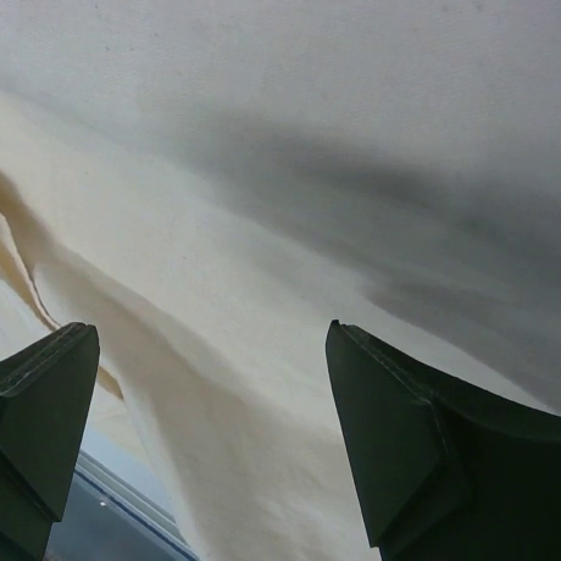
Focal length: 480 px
Prompt: Along the approach direction, how far must the gripper still advance to reach the cloth at (210, 170)?
A. 0.335 m
B. 0.201 m
C. 0.072 m
D. 0.121 m
Response: C

